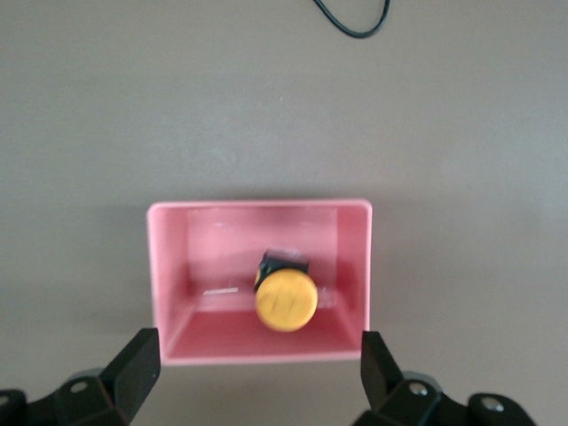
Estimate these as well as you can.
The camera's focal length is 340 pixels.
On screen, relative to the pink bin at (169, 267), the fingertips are lower.
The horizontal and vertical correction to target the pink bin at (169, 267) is 71 mm left and 12 mm up.
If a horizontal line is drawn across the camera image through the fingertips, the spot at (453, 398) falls below it.
